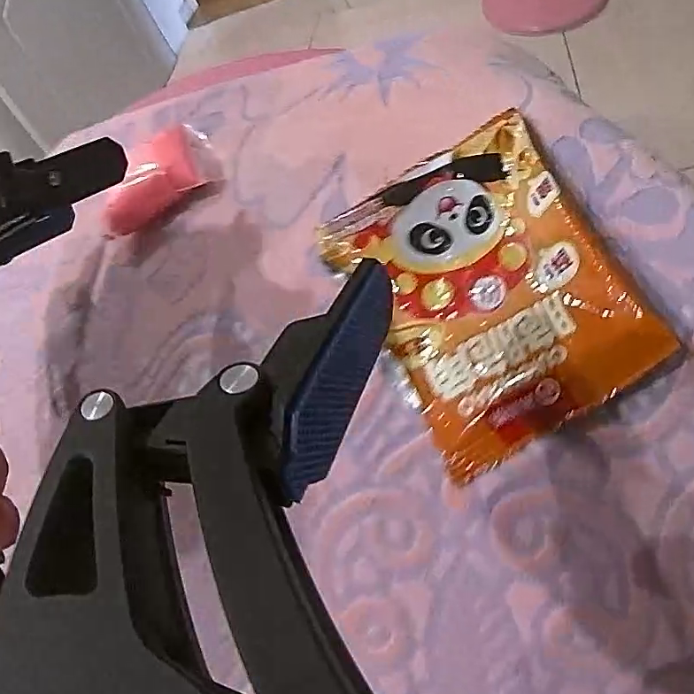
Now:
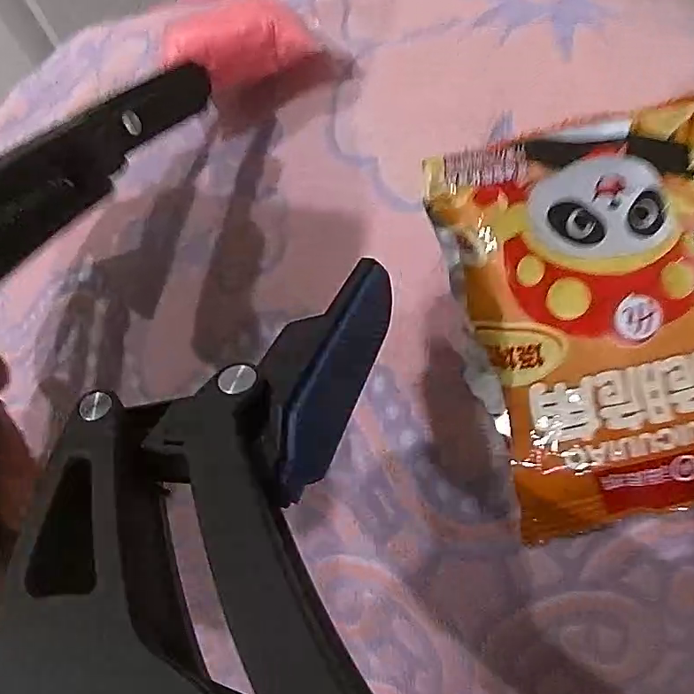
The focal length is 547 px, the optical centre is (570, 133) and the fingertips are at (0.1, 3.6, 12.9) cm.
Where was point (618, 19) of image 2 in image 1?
[431, 67]
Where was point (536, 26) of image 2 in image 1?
[368, 86]
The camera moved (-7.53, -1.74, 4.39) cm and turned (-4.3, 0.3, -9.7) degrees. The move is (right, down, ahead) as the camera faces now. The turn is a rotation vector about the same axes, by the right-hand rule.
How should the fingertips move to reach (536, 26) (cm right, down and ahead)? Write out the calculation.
Match in image 1: (368, 86)
Lens distortion: too large to triangulate
Depth: about 19.2 cm
Right of the camera = (x - centre x) * depth / focal length = (536 - 570) * 19.2 / 547 = -1.2 cm
Down from the camera = (y - centre y) * depth / focal length = (26 - 133) * 19.2 / 547 = -3.8 cm
Offset = (right, down, depth) - fingertips = (-1.2, -3.8, 19.2) - (0.1, 3.6, 12.9) = (-1.3, -7.4, 6.3) cm
Would the fingertips close on that exact spot? no
